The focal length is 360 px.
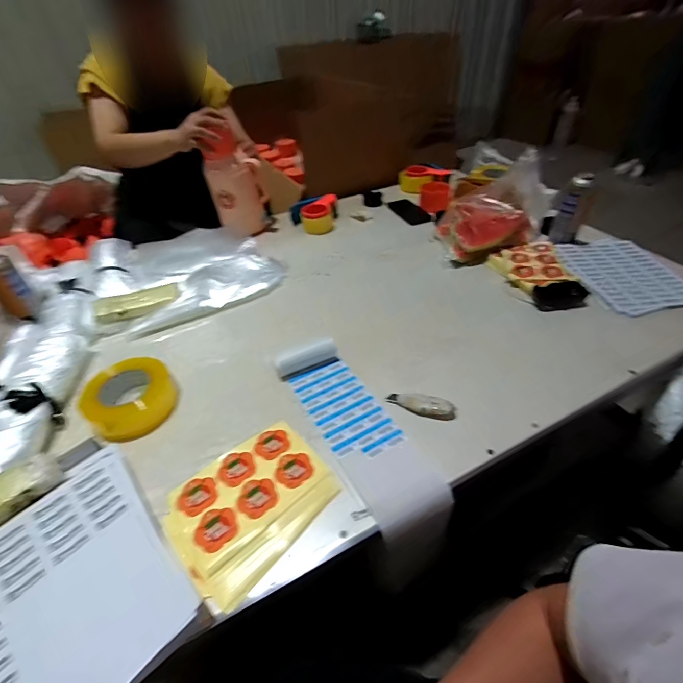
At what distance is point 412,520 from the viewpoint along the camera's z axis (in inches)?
18.52

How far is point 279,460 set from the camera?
0.523m

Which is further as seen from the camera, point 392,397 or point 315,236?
point 315,236

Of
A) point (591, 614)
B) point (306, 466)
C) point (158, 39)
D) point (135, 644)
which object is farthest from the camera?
point (158, 39)

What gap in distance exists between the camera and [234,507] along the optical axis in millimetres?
477

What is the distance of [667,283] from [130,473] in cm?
109.2

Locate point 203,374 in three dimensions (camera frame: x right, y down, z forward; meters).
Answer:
(-0.249, 0.060, 0.655)

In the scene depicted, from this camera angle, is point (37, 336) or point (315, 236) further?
point (315, 236)

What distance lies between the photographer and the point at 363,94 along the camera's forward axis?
1.111 metres

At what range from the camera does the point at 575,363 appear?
0.676 m

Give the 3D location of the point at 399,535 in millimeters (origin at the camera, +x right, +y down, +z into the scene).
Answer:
(75, 249, 464)

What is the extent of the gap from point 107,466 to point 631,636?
0.575 meters

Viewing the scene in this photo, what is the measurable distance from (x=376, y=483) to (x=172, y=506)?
277 mm

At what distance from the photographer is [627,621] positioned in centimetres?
23.7

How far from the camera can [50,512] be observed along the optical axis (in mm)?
456

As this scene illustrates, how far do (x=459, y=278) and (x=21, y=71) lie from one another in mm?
2414

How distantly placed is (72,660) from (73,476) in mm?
216

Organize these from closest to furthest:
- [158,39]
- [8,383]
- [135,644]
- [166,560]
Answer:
[135,644] < [166,560] < [8,383] < [158,39]

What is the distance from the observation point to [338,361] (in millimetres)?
676

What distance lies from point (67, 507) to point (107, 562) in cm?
9.9

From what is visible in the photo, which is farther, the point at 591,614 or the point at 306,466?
the point at 306,466

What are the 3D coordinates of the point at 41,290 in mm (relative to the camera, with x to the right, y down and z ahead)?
(-674, -115, 813)

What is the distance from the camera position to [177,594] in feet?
1.328
